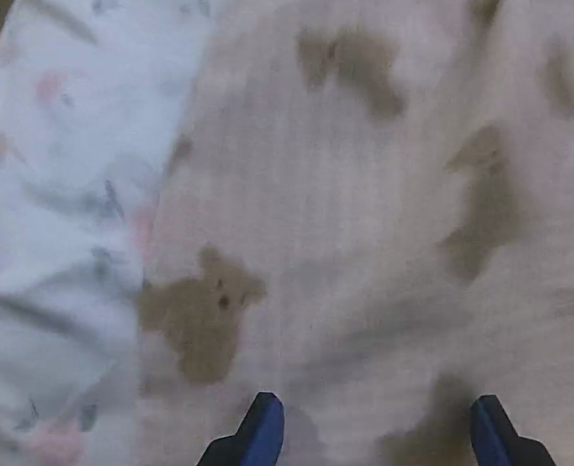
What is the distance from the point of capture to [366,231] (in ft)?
0.45

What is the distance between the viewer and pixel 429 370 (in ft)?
0.40

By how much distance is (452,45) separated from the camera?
156 millimetres

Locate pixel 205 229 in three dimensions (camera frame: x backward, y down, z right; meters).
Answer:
(-0.142, -0.002, -0.029)

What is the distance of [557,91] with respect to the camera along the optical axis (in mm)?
142

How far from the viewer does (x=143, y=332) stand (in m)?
0.14

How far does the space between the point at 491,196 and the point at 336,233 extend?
58 mm

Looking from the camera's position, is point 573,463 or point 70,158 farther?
point 70,158

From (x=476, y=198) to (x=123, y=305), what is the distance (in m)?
0.13

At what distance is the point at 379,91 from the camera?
0.499 ft

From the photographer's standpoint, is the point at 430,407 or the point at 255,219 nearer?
the point at 430,407

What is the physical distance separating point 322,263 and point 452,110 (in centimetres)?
8.0

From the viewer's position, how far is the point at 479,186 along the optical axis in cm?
13.5

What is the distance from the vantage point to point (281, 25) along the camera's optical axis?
0.554ft

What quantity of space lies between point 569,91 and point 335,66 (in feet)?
0.34

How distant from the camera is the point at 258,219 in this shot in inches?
5.56

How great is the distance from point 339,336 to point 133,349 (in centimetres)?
7.3

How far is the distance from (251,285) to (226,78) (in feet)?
0.29

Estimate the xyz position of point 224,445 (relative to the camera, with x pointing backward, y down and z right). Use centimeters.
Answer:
(-8.8, 5.0, -1.7)

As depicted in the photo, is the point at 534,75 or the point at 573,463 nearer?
the point at 573,463

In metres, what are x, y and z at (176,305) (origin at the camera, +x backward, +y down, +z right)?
(-0.136, 0.024, -0.039)
